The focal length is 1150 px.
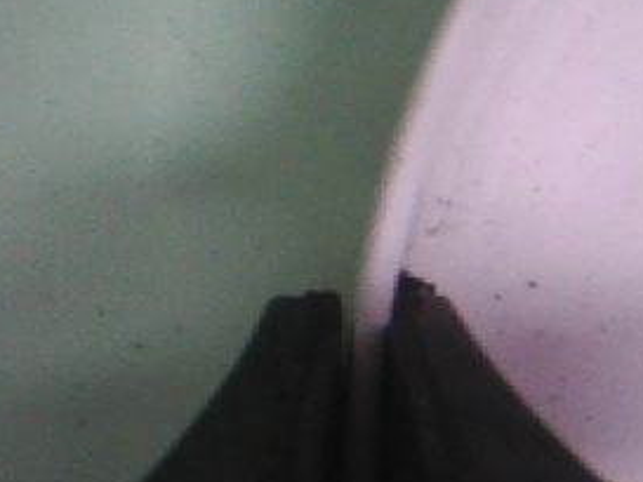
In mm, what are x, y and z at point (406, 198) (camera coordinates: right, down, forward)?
(9, -5, 124)

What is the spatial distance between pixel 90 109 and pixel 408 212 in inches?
1.77

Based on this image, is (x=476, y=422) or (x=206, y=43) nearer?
(x=476, y=422)

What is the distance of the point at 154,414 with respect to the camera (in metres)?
0.147

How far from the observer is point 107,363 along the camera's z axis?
145mm

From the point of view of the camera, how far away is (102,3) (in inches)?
5.71

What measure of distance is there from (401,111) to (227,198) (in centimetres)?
2.9

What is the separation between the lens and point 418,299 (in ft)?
0.389

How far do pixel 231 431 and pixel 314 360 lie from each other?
0.62 inches

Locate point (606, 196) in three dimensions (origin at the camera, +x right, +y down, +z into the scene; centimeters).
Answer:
(3.9, -0.6, 15.8)

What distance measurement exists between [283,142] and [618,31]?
4.8 centimetres

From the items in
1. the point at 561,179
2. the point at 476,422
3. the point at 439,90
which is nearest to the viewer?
the point at 476,422

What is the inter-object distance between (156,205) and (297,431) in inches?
2.42

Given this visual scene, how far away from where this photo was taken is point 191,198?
0.149 meters

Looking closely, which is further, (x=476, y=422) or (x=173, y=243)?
(x=173, y=243)

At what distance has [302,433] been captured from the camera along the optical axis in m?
0.092

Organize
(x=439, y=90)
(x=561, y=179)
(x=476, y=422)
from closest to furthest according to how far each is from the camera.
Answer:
(x=476, y=422)
(x=439, y=90)
(x=561, y=179)

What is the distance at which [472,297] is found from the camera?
5.84 inches

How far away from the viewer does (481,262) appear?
0.148 meters

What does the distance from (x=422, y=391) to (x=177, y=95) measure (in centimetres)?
6.5

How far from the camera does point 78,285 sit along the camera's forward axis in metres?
0.143

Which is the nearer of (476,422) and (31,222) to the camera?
(476,422)

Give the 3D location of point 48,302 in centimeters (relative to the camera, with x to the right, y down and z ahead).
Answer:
(-3.3, 0.7, 14.2)
